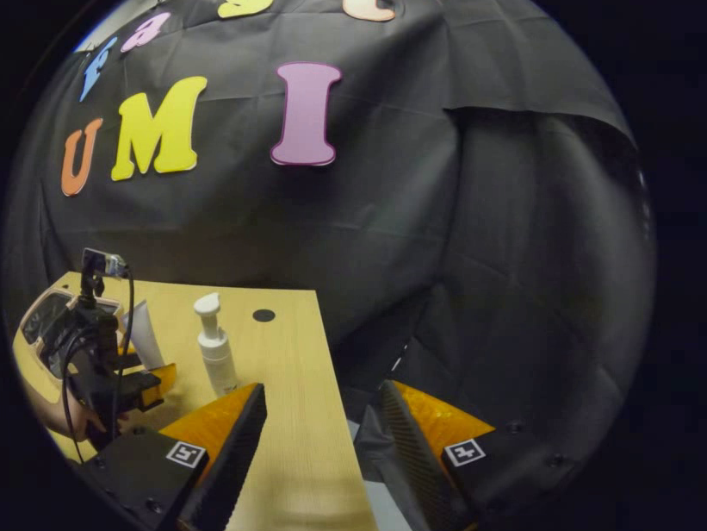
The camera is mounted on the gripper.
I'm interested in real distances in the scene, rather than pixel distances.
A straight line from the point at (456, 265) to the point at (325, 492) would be 68.4 centimeters long.
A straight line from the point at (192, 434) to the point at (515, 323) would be 67.0 centimeters long.
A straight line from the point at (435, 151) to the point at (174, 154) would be 69.0 centimeters long.
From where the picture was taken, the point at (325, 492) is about 26.2 centimeters away.
